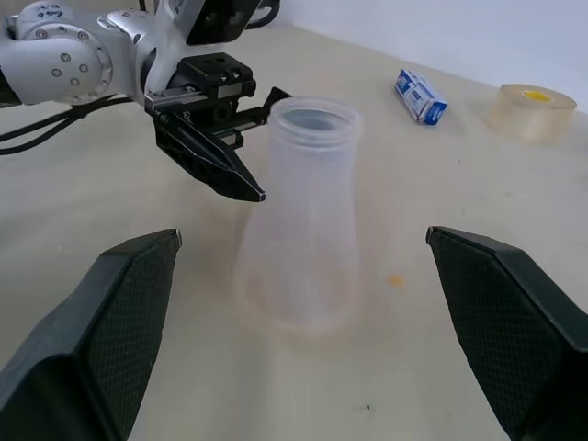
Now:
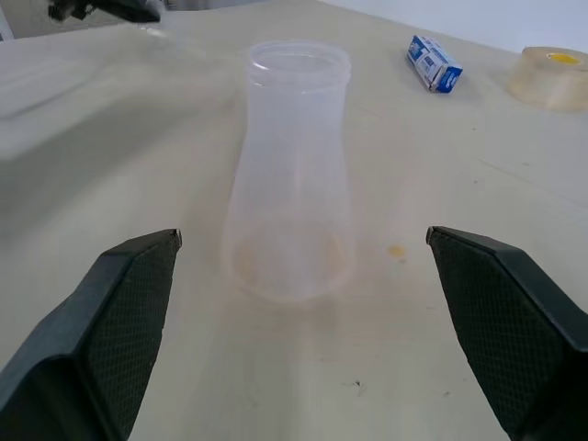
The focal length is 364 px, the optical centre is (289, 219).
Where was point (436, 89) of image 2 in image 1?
[423, 121]
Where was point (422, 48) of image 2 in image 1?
[409, 82]
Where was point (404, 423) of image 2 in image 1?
out of view
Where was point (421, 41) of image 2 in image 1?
[408, 75]
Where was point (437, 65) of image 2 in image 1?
[424, 100]
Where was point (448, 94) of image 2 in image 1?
[434, 126]
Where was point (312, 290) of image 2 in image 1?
[320, 317]
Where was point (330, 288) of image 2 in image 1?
[336, 315]
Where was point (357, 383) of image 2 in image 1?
[368, 407]
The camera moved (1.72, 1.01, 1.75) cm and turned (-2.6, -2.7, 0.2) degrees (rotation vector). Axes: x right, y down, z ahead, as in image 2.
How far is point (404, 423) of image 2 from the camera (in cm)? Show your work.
Same point in image 1: out of view, so can't triangulate
Estimated depth ≈ 15.7 cm
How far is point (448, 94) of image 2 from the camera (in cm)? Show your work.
Same point in image 1: (434, 126)
Lens distortion: small
Without the rotation = (434, 126) rotated by (2.6, 2.7, -0.2) degrees = (456, 106)
Disparity in y = 106 - 94 = 12 px
Pixels from centre = 106 - 219 = -113 px
Depth = (focal length × move down - pixels from centre × move ahead) / disparity = (364 × 1.01 - (-113) × 1.75) / 12 = (367.64 - (-197.75)) / 12 = 565.39 / 12 = 47.1 cm
